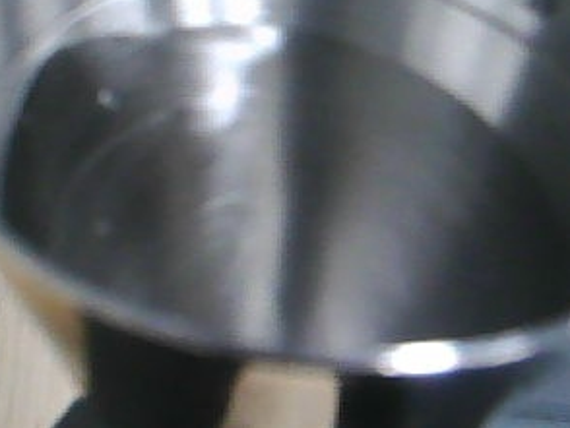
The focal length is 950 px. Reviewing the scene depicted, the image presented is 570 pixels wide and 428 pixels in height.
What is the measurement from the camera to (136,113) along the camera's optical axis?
112mm

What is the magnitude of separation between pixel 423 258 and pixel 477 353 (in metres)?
0.064

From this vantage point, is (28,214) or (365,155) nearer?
(28,214)

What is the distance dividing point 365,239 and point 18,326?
141mm

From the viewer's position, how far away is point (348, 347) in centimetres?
11.9

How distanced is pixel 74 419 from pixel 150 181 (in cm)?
3.9

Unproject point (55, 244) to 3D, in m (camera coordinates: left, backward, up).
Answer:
(0.025, -0.104, -0.003)

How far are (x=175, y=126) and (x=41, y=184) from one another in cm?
2.0

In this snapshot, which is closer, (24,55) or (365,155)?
(24,55)

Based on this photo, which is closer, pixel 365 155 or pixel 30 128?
pixel 30 128

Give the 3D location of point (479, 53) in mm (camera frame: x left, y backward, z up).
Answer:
(-22, -108, 18)

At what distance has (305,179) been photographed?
0.397ft

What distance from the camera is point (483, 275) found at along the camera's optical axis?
0.112 metres

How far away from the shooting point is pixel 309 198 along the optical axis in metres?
0.121

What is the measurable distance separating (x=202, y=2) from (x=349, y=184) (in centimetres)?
3.0

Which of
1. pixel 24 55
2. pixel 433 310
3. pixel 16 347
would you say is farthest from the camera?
pixel 16 347

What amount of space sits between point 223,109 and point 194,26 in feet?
0.037

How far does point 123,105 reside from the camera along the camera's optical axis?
0.361ft

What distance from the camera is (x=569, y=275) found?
0.100 m

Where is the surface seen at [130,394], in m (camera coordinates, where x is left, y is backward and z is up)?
(0.010, -0.064, -0.012)

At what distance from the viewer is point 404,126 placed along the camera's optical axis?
0.117 metres

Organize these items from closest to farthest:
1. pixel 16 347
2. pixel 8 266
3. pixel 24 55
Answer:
pixel 8 266
pixel 24 55
pixel 16 347

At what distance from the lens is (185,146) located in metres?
0.116
